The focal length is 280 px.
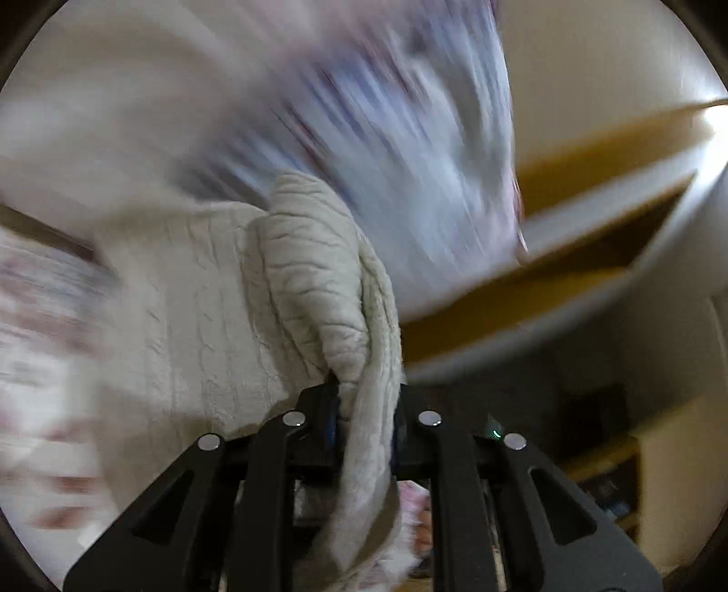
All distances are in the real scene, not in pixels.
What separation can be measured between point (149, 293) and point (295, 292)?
10.9 cm

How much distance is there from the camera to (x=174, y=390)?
121 millimetres

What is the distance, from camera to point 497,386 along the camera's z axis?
292.4 centimetres

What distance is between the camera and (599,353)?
92.01 inches

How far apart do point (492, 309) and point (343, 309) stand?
215.7 cm

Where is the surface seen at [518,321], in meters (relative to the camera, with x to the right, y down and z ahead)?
(1.157, 0.169, 1.829)

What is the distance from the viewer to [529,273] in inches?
73.35

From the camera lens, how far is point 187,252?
152mm

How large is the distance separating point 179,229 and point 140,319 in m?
0.065

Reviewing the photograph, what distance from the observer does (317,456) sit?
6.9 cm

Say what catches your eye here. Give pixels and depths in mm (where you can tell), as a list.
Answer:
- sweater (318, 283): 104 mm
- cream wall (591, 54)

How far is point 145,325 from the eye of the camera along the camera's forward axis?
0.126 meters

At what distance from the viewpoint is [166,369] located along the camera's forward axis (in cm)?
12.5

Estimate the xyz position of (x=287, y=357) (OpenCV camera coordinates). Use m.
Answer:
(-0.034, 0.027, 0.122)

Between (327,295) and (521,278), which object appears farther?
(521,278)

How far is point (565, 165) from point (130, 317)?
2.134ft

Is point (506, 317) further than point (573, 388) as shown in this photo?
No

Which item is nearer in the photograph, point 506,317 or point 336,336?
point 336,336
